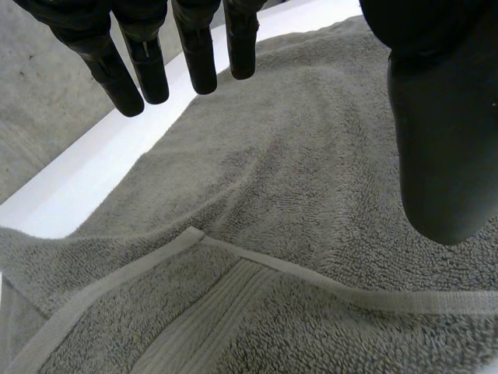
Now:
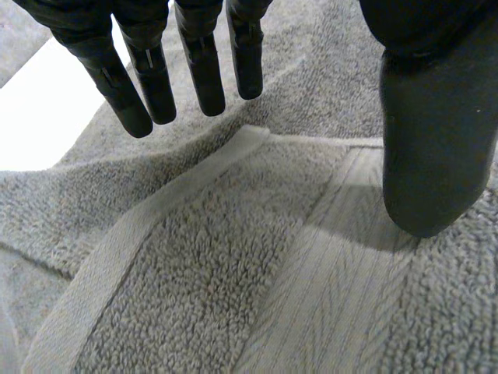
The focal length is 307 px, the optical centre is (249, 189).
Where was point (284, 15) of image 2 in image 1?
[247, 136]
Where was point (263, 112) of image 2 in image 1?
[209, 213]
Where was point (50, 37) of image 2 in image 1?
[98, 121]
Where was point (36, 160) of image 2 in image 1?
[62, 224]
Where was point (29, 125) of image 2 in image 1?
[64, 194]
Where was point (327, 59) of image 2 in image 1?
[261, 177]
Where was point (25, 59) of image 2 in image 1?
[75, 138]
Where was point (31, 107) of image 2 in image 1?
[69, 179]
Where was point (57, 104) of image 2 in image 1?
[88, 178]
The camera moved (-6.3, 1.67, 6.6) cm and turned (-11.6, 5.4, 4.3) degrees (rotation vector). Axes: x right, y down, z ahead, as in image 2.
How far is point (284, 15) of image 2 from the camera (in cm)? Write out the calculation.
In image 1: (247, 136)
Lens distortion: small
With the camera's turn undone = (247, 136) rotated by (11.6, -5.4, -4.3) degrees = (210, 70)
Parallax in x = 210 - 284 = -74 px
Pixels from centre = 210 - 249 = -39 px
Depth = (focal length * move right - pixels from centre * move ahead) / parallax = (307 * (-6.3) - (-39) * 6.6) / (-74) = (-1934.1 - (-257.4)) / (-74) = -1676.7 / (-74) = 22.7 cm
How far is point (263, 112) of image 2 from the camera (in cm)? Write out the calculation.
In image 1: (209, 213)
Lens distortion: small
With the camera's turn undone = (209, 213) rotated by (11.6, -5.4, -4.3) degrees = (178, 155)
Parallax in x = 178 - 263 = -85 px
Pixels from centre = 178 - 249 = -71 px
Depth = (focal length * move right - pixels from centre * move ahead) / parallax = (307 * (-6.3) - (-71) * 6.6) / (-85) = (-1934.1 - (-468.6)) / (-85) = -1465.5 / (-85) = 17.2 cm
